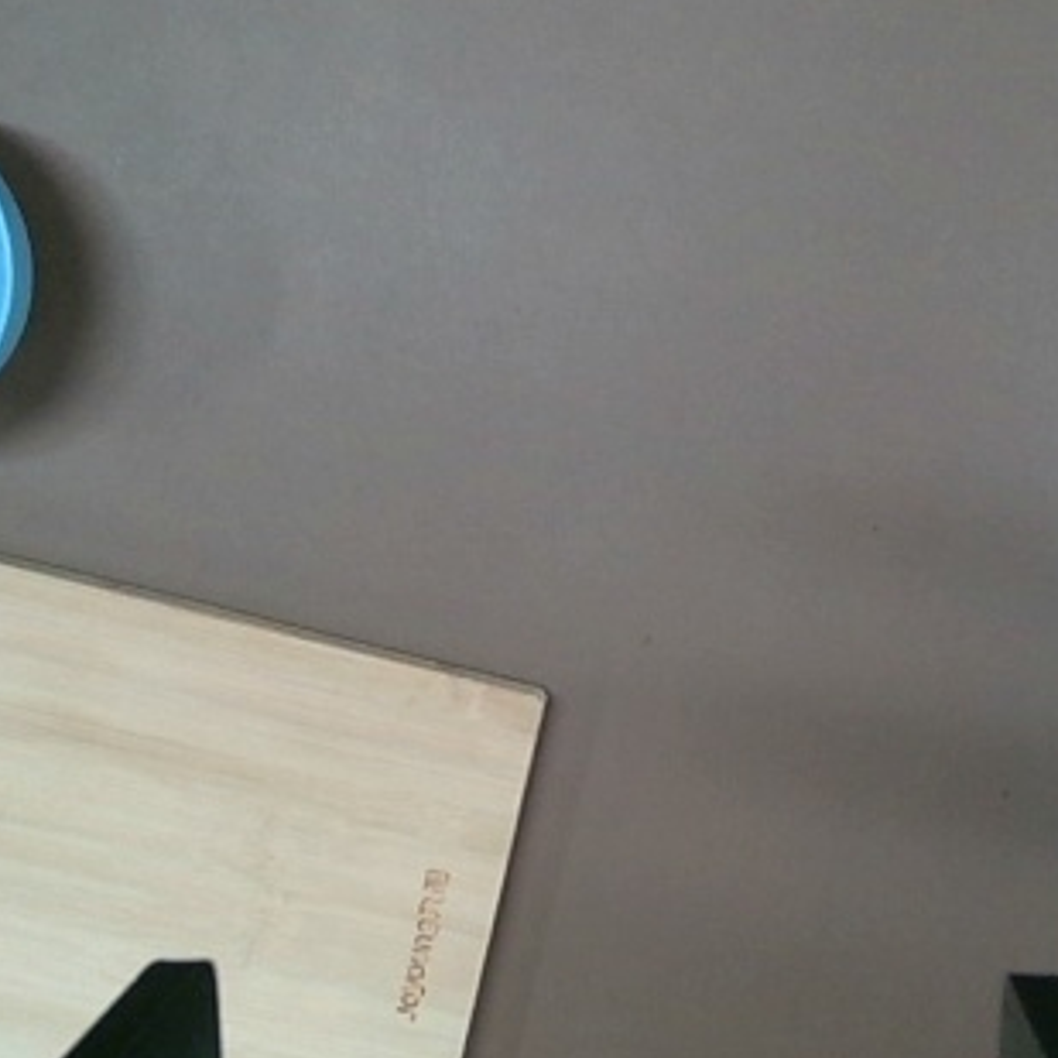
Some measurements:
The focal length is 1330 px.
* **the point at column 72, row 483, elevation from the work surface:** 0.0 centimeters
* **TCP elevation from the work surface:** 38.7 centimeters
